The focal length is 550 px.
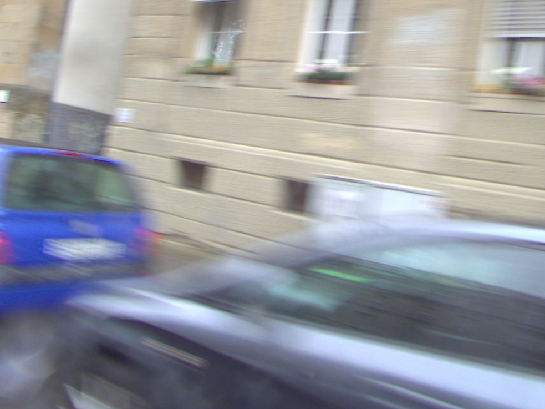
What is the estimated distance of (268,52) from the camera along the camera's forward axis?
8.08 meters

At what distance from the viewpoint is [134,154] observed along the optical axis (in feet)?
31.8

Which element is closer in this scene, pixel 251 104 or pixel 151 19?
pixel 251 104

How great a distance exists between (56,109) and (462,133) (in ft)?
30.8

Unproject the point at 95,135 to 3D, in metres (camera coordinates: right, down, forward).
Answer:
(-4.07, -1.58, 13.33)

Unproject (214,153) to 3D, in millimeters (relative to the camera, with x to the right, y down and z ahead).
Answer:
(-862, -751, 8524)

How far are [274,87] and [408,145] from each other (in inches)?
93.3

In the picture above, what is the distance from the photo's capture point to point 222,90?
28.2 ft

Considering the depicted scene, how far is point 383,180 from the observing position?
673 cm

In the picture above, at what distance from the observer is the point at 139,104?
967 cm

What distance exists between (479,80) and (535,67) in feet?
2.17

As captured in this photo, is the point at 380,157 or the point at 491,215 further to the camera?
the point at 380,157

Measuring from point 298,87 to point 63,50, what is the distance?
705 centimetres

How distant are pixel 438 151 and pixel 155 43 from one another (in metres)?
5.52

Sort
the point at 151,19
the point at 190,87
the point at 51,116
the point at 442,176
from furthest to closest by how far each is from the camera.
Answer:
1. the point at 51,116
2. the point at 151,19
3. the point at 190,87
4. the point at 442,176

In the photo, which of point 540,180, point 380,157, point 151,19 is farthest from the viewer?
point 151,19

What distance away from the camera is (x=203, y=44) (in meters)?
9.25

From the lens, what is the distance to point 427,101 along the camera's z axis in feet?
21.1

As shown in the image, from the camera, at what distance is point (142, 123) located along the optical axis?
9594mm

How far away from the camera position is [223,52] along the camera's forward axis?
29.4 ft

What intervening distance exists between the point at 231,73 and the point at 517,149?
4.68 meters

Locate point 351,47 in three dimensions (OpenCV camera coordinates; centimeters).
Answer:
(117, -223, 793)

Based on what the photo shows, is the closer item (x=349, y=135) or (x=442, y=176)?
(x=442, y=176)
